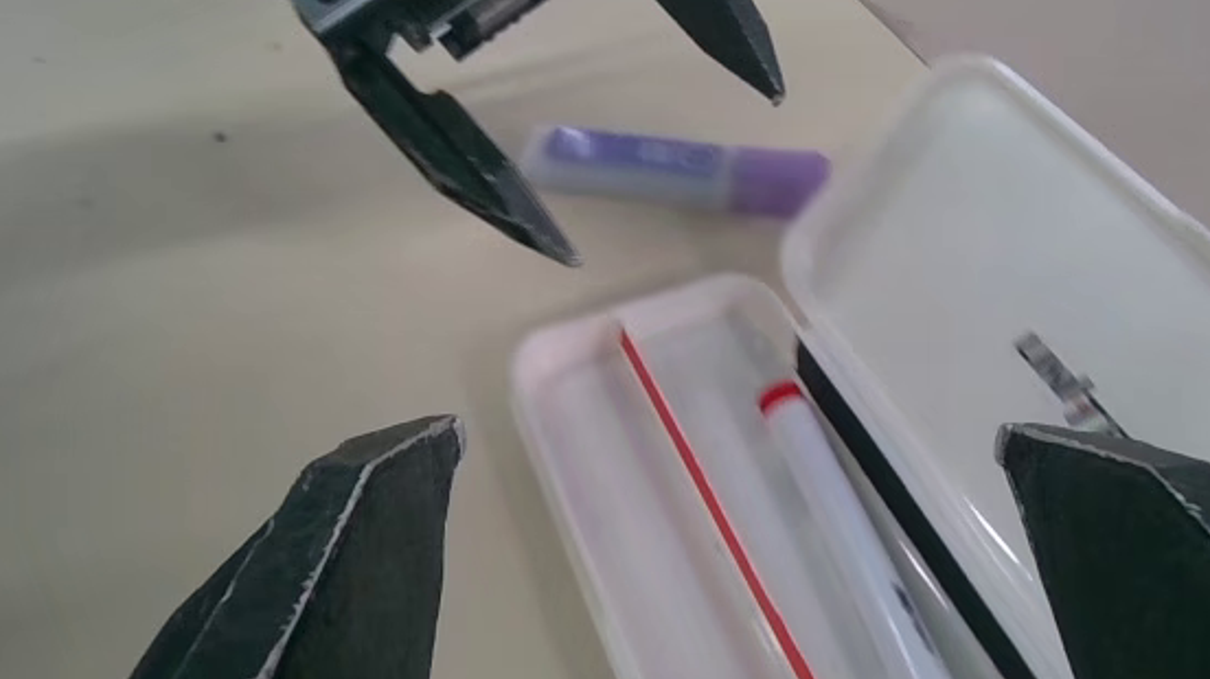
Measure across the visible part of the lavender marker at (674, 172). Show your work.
Actual size ≈ 2.5 cm
Opposite edges: (671, 207), (677, 139)
Apparent size = √((677 − 671)² + (207 − 139)²) = 68 px
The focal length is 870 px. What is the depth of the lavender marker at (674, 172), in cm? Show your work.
Depth = focal length × actual size / apparent size = 870 × 2.5 / 68 = 32.0 cm
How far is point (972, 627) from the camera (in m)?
0.215
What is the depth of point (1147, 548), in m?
0.076
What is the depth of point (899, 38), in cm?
38.5
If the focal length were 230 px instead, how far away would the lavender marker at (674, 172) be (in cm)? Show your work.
Depth = focal length × actual size / apparent size = 230 × 2.5 / 68 = 8.5 cm
